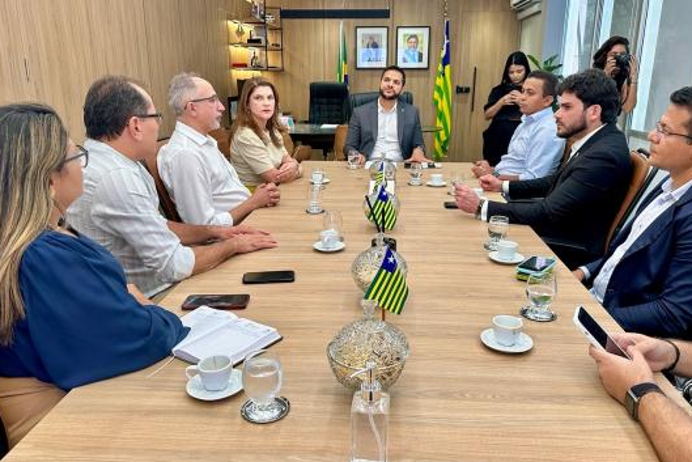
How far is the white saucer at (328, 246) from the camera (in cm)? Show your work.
Opposite edges: (312, 246), (345, 246)
Real span parallel to the image plane ≈ 12.7 cm
Span in the image = 345 - 312 = 33 px
Focal length ≈ 520 px
Distance from the camera = focal length * real span / span in the image = 520 * 12.7 / 33 = 200.1 cm
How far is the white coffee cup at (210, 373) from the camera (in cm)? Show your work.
Opposite edges: (187, 369), (233, 369)
Real span parallel to the image plane ≈ 9.4 cm
Span in the image = 233 - 187 = 46 px
Distance from the camera = focal length * real span / span in the image = 520 * 9.4 / 46 = 106.3 cm
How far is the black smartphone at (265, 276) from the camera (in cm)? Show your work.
Opposite edges: (242, 278), (295, 276)
Real span parallel to the image plane ≈ 17.6 cm
Span in the image = sqrt((295 - 242)^2 + (278 - 276)^2) = 53 px
Distance from the camera = focal length * real span / span in the image = 520 * 17.6 / 53 = 172.7 cm
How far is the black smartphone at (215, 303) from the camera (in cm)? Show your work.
Opposite edges: (183, 302), (249, 301)
Real span parallel to the image plane ≈ 19.4 cm
Span in the image = sqrt((249 - 183)^2 + (302 - 301)^2) = 66 px
Distance from the camera = focal length * real span / span in the image = 520 * 19.4 / 66 = 152.8 cm
